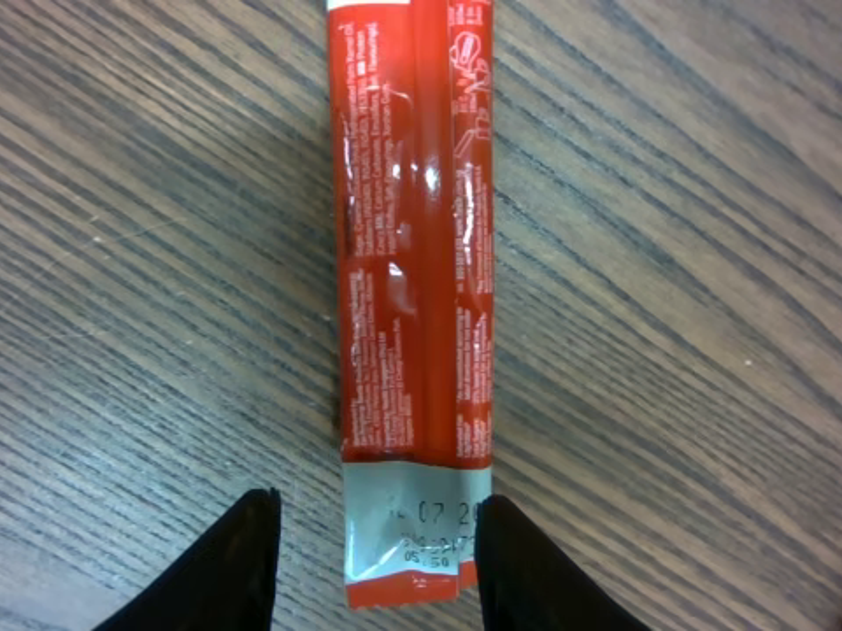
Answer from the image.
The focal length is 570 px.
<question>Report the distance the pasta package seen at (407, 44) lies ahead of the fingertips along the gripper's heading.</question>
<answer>3.7 cm</answer>
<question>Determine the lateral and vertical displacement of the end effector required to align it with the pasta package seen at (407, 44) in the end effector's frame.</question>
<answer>0.5 cm to the right, 7.3 cm up</answer>
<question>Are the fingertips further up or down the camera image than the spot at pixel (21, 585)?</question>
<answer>up</answer>
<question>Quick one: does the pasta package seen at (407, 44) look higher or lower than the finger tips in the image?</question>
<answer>higher</answer>
